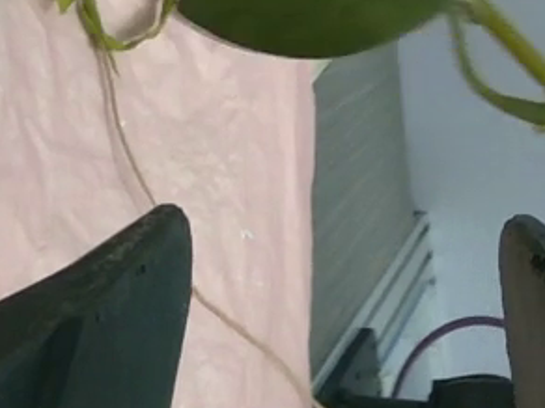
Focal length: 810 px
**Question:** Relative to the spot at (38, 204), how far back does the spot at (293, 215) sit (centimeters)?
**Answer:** 16.3

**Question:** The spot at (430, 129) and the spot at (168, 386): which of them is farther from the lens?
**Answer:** spot at (430, 129)

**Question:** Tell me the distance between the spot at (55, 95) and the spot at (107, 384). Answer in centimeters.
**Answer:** 21.9

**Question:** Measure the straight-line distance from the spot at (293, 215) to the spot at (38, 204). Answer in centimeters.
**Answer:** 18.9

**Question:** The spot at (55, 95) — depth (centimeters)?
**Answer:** 30.5

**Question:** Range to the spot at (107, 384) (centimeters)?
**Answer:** 10.3

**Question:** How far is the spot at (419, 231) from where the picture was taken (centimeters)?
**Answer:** 77.5

